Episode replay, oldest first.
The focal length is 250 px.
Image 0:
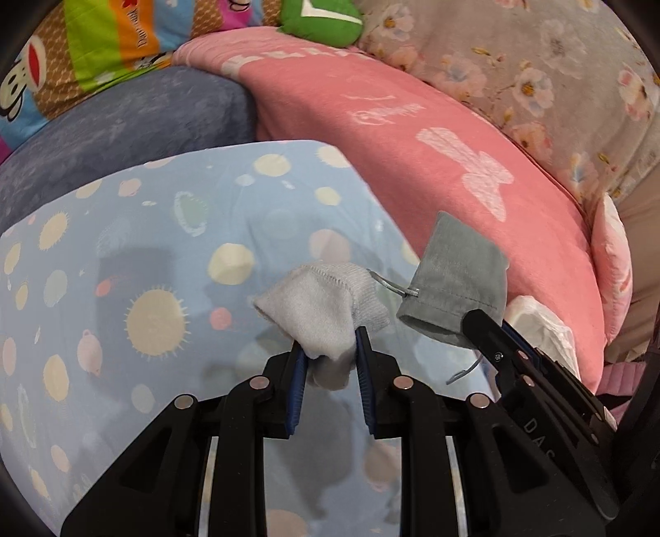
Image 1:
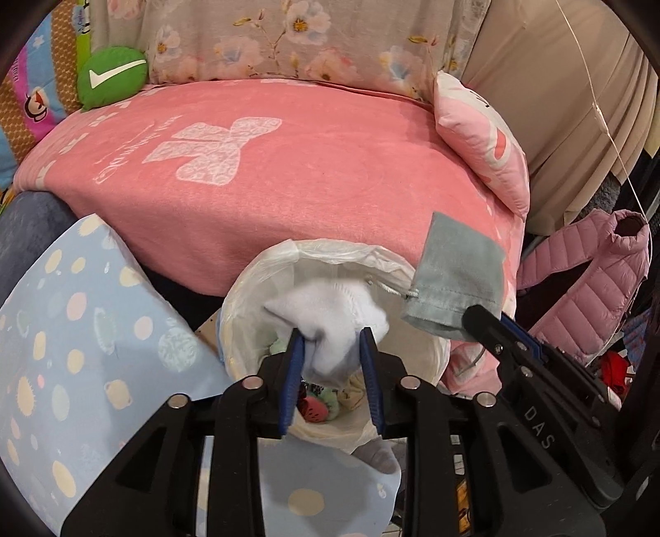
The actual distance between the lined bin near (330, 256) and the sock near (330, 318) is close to 20.1 cm.
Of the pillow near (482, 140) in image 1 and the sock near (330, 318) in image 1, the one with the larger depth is the pillow.
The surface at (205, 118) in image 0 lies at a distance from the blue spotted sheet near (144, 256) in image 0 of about 40.8 cm.
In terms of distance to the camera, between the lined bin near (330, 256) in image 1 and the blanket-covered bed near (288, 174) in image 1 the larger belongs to the blanket-covered bed.
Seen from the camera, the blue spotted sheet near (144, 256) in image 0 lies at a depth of 20.9 cm.
